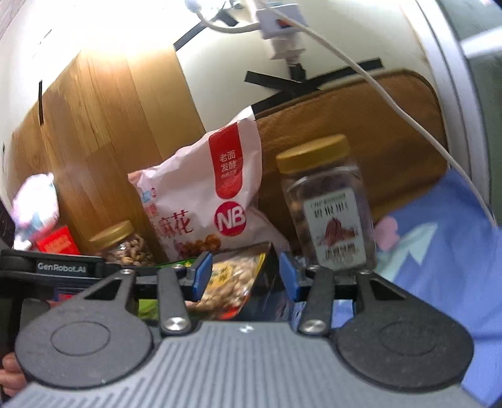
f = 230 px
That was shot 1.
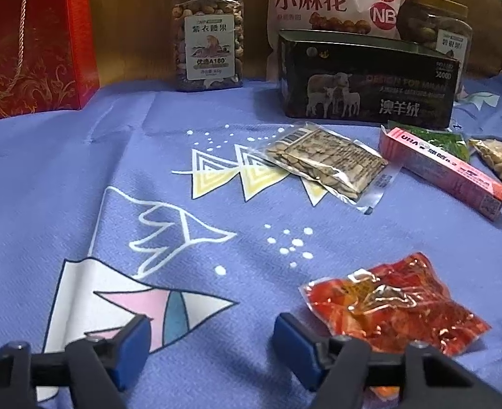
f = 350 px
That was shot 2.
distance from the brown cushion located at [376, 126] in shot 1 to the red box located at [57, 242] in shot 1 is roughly 64.2 centimetres
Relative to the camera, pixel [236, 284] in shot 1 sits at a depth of 19.7 centimetres.
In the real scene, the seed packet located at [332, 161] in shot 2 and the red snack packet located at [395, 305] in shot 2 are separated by 13.4 centimetres, point to point.
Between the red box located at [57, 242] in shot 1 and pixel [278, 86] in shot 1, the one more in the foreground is pixel [278, 86] in shot 1.
